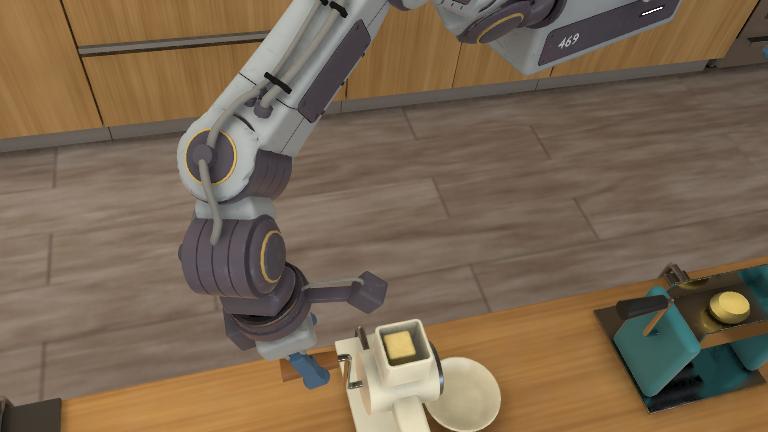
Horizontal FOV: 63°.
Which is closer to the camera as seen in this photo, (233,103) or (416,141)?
(233,103)

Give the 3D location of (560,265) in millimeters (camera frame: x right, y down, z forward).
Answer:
(556, 156, 1983)

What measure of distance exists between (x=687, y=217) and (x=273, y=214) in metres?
2.026

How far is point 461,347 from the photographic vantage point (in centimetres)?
91.6

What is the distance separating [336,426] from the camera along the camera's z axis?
0.826 meters

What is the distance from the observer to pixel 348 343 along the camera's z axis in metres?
0.895

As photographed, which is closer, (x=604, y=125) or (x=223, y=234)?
(x=223, y=234)

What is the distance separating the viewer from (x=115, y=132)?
213.4 centimetres

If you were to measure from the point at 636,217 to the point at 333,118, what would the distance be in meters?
1.120

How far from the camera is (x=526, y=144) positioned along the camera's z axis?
2324mm

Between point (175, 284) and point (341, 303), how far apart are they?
48.1 centimetres

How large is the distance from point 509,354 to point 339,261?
41.45 inches

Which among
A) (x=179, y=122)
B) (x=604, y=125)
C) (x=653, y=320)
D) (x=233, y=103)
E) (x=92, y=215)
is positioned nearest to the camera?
(x=233, y=103)

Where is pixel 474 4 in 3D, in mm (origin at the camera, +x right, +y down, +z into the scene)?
(89, -207, 618)

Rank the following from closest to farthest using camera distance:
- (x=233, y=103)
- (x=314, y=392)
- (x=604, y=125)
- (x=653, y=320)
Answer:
(x=233, y=103) → (x=653, y=320) → (x=314, y=392) → (x=604, y=125)

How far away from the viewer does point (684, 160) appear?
234.5 cm

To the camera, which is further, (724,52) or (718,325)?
(724,52)

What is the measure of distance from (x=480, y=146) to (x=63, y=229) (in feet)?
4.618

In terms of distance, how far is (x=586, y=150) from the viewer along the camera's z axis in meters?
2.332

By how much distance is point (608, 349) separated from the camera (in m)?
0.936

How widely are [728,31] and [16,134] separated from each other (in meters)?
2.599

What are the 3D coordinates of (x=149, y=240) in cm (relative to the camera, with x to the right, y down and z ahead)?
(-70.9, 7.4, 190.5)

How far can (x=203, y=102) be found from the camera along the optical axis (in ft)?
6.766
